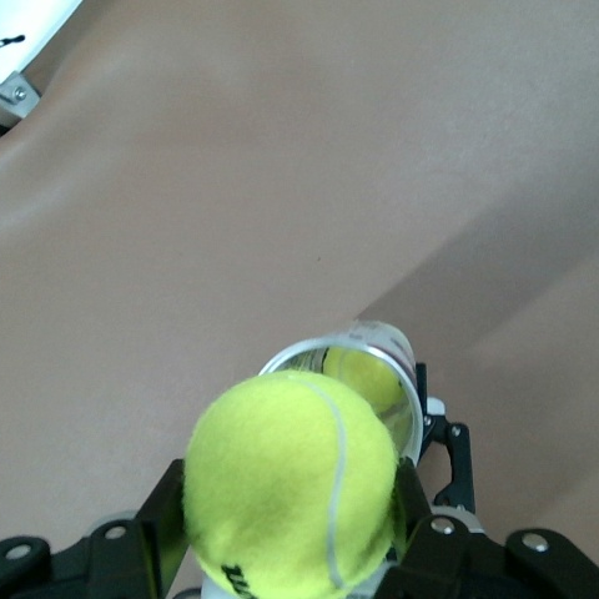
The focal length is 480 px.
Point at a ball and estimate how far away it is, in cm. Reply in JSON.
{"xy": [292, 482], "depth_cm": 12.3}
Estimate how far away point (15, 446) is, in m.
0.45
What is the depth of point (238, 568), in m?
0.12
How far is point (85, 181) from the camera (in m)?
0.43
